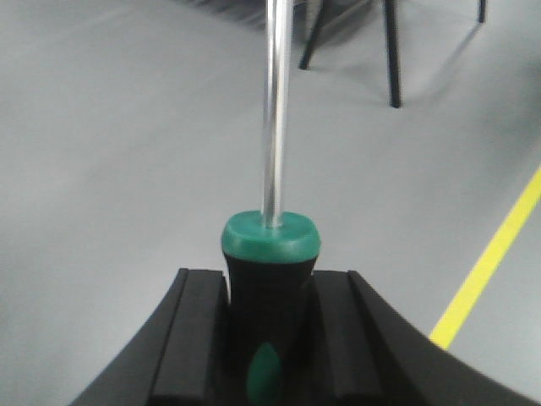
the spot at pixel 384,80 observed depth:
6.7 feet
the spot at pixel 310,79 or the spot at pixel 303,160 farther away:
the spot at pixel 310,79
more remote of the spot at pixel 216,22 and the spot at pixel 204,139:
the spot at pixel 216,22
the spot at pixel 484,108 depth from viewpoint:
6.2 feet
